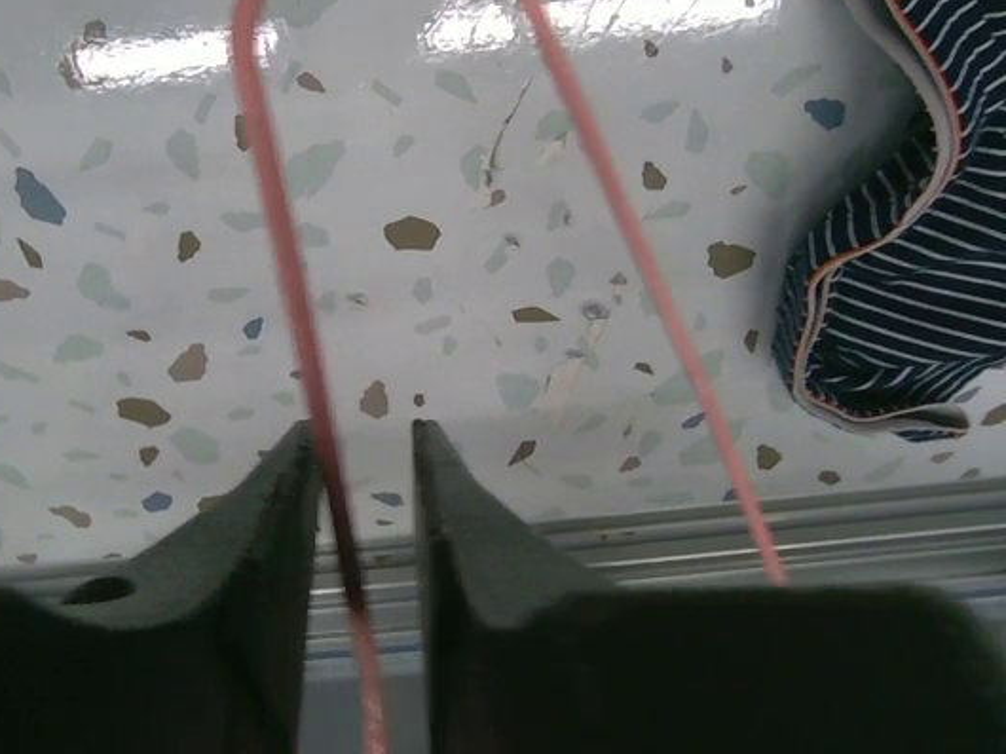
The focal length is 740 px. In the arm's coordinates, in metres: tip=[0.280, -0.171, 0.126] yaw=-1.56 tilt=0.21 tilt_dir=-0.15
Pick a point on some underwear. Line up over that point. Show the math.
Underwear: at (889, 321)
Where the gripper would land: (369, 171)
Error right in the picture: about 0.183 m
Error up in the picture: about -0.049 m
Picture right, in the arm's axes = (cos(yaw), sin(yaw)) = (cos(-1.56), sin(-1.56)) = (0.011, -1.000)
Picture up, in the arm's axes = (-sin(yaw), cos(yaw)) = (1.000, 0.011)
Move = error right * picture right + error up * picture up = 0.183 * (0.011, -1.000) + (-0.049) * (1.000, 0.011) = (-0.047, -0.184) m
Target = tip + move = (0.280, -0.171) + (-0.047, -0.184) = (0.233, -0.355) m
Length of the move = sqrt((-0.047)^2 + (-0.184)^2) = 0.190 m
Lined up before moving (within 0.02 m)? 0.190 >= 0.02, so no
